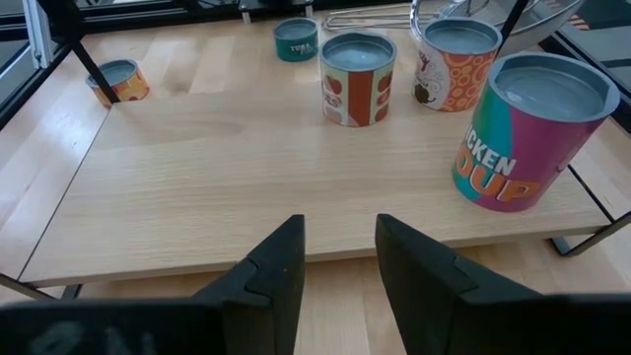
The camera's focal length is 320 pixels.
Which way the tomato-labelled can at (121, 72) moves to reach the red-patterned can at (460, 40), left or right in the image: right.
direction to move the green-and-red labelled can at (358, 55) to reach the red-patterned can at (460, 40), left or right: right
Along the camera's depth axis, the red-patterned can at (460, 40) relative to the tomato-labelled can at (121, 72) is closer.
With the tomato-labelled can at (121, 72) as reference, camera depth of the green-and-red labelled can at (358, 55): closer.
